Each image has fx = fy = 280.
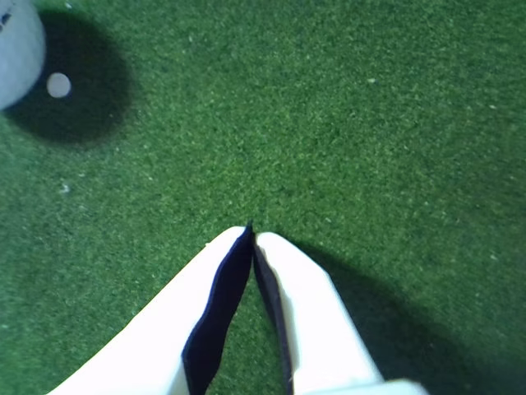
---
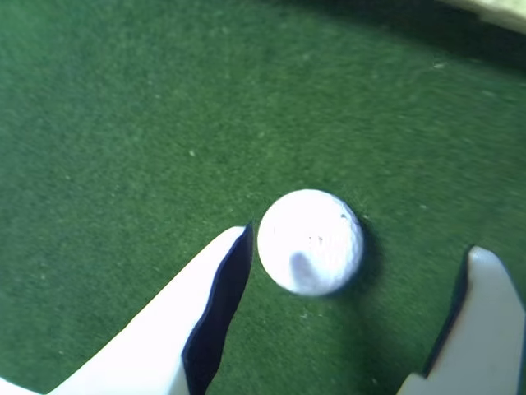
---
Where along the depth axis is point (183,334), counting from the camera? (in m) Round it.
0.07 metres
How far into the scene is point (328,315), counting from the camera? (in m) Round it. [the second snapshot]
0.15 metres
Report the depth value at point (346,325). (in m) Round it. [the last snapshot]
0.14 metres
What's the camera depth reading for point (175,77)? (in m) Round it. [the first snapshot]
0.12 metres
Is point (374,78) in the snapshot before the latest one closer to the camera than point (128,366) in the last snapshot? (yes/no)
no
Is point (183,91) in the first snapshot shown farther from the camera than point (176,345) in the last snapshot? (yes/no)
yes
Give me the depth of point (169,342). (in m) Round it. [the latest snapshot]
0.06 metres
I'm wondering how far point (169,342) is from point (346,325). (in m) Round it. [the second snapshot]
0.11 metres
